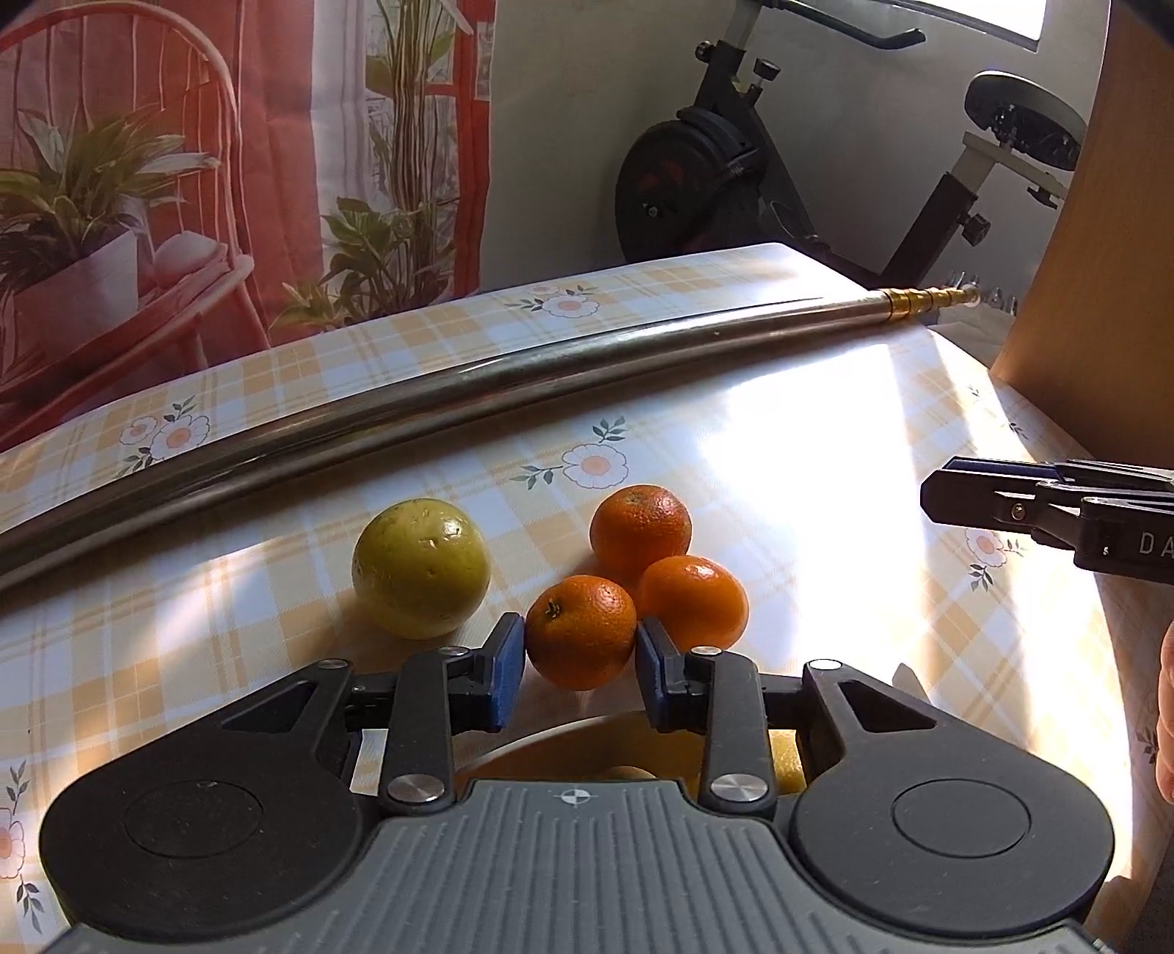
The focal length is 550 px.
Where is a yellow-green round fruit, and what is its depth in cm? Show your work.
Location: (420, 569)
Edges: (393, 505), (447, 633)
Size in the image = sqrt((447 - 393)^2 + (633 - 505)^2) = 139 px
True size: about 4.5 cm
Distance from the camera = focal length * true size / size in the image = 550 * 4.5 / 139 = 17.8 cm
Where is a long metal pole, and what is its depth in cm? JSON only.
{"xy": [513, 374], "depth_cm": 25.7}
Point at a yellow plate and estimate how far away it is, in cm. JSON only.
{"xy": [557, 742], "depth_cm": 13.6}
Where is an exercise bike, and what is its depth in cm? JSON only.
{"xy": [734, 169], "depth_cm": 92.2}
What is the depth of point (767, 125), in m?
1.01
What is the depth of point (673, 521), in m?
0.20
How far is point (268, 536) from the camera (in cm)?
20.6
